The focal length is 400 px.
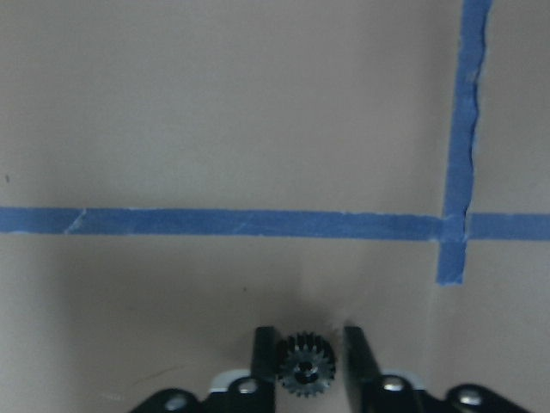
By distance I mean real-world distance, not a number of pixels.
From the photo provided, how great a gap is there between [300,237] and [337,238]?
0.045 feet

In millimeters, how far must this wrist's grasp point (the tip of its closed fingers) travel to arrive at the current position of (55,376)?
103

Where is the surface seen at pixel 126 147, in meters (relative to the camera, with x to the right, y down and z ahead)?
(-0.055, -0.021, 0.143)

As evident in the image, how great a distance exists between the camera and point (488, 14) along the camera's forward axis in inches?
5.20

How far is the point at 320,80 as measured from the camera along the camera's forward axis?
0.137 meters

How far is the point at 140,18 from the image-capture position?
135mm

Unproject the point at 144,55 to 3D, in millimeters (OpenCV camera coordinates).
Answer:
(-46, -52, 137)

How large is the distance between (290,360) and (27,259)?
0.107m

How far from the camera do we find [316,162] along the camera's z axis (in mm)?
143

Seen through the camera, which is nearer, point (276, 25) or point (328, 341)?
point (276, 25)

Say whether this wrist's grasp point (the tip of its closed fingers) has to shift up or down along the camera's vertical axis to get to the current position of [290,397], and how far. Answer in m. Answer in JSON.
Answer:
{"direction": "down", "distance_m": 0.019}

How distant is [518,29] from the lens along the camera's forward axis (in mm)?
133

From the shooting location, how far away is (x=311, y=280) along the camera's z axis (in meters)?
0.151

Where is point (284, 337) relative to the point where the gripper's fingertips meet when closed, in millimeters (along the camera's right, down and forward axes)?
(-10, -7, -5)

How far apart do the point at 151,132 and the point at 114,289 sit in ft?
0.203

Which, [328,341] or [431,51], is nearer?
[431,51]

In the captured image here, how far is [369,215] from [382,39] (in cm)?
6.1

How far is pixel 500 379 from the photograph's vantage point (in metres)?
0.157

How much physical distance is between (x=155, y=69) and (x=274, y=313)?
9.9 cm

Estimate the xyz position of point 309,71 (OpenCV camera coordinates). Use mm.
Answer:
(11, -46, 137)

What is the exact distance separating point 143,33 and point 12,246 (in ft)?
0.308

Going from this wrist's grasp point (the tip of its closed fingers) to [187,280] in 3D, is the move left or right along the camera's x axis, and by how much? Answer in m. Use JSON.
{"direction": "left", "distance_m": 0.047}

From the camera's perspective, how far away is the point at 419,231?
0.480ft

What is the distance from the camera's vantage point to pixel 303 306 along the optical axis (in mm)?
153
